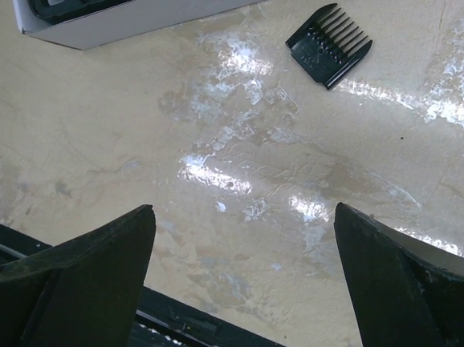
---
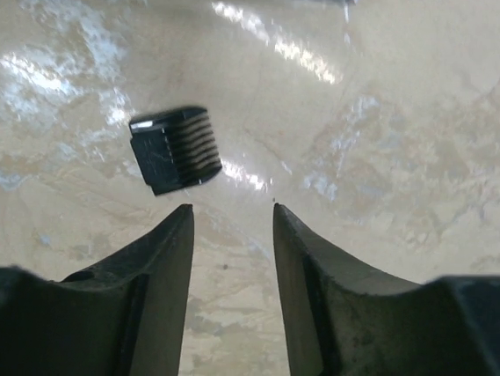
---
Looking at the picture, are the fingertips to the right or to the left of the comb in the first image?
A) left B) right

A

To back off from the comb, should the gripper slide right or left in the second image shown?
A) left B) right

B

